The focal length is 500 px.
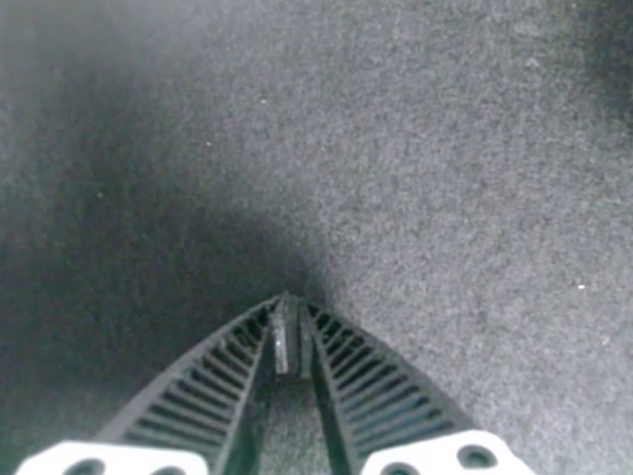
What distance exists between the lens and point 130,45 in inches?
5.08

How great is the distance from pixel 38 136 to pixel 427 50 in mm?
104

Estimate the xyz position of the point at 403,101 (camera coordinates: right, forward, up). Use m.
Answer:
(0.023, 0.131, 0.036)

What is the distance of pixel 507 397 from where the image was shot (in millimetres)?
130

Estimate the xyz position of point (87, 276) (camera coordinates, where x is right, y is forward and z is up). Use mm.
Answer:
(-59, 129, -10)

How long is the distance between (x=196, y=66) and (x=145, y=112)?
18 millimetres

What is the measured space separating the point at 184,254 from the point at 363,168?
5.2 cm

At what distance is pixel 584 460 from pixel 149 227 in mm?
128

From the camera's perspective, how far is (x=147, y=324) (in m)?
0.129

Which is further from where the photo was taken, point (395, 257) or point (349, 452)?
point (395, 257)

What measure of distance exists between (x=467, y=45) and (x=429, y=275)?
6.2cm

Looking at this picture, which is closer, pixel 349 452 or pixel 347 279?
pixel 349 452

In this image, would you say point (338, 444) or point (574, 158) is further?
point (574, 158)

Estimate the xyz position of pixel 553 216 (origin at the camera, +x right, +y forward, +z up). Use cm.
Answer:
(6.2, 13.1, 0.6)

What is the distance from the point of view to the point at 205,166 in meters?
0.129

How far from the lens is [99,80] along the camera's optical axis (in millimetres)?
129

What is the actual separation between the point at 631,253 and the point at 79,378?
0.477 ft

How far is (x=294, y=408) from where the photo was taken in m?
0.127

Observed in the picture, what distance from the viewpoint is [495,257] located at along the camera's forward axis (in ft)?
0.427

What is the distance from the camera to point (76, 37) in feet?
0.421

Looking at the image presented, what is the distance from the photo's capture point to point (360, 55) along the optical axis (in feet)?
0.430
